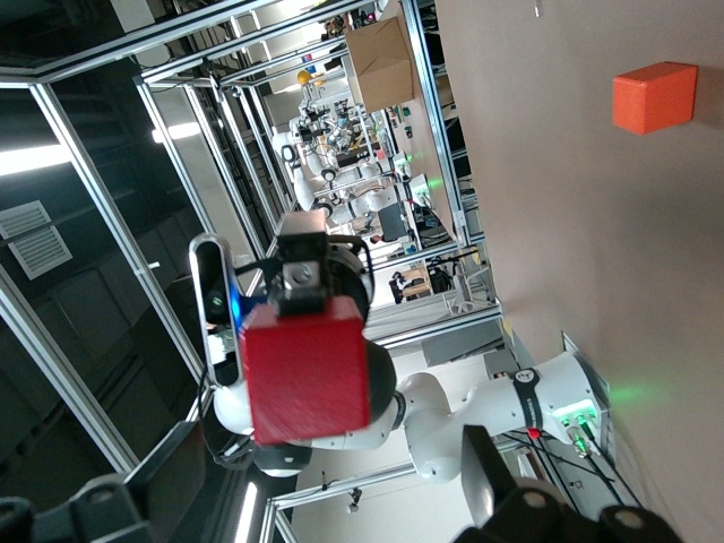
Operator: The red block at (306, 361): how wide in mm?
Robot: 66 mm
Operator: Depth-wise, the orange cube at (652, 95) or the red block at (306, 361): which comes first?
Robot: the red block
